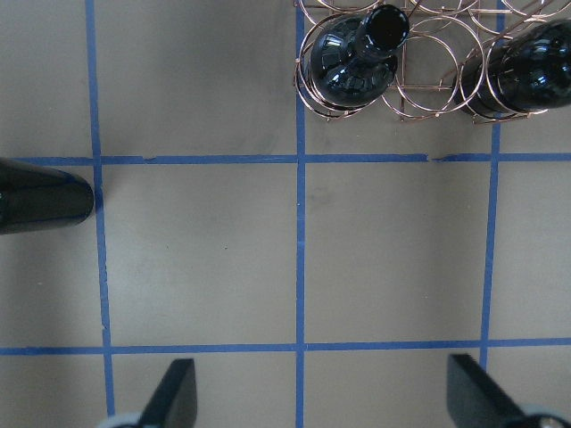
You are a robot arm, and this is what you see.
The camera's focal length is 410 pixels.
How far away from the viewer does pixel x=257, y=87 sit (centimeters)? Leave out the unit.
48.8

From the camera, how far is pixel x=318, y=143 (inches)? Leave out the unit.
19.6

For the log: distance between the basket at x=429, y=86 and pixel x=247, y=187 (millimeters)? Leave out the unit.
249

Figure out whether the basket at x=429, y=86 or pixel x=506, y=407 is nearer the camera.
pixel x=506, y=407

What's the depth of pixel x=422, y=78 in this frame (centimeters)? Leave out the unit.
48.9

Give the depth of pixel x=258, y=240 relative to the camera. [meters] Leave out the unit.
0.512

